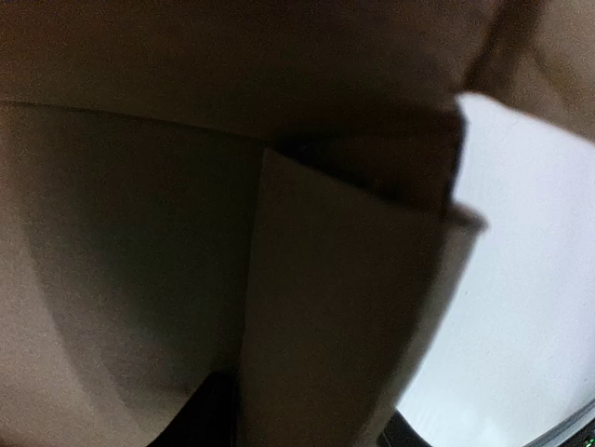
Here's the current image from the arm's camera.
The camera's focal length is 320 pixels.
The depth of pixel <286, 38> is 6.6 centimeters.
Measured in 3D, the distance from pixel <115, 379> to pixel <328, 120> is 10.4 centimeters.
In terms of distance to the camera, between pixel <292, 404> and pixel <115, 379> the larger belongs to pixel <115, 379>.
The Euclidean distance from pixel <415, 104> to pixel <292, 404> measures 8.0 centimeters.
